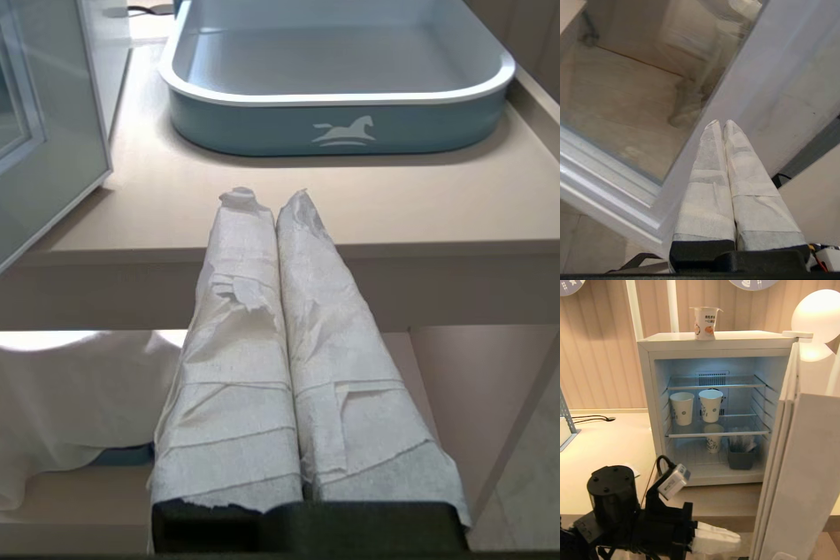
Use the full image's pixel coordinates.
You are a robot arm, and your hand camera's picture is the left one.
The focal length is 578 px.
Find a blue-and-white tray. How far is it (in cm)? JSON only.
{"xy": [333, 74], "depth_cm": 68.9}
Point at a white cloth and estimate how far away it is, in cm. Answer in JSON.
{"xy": [53, 418], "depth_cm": 76.8}
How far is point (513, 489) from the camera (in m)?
1.204
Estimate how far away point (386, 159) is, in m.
0.534
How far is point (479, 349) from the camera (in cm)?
70.9
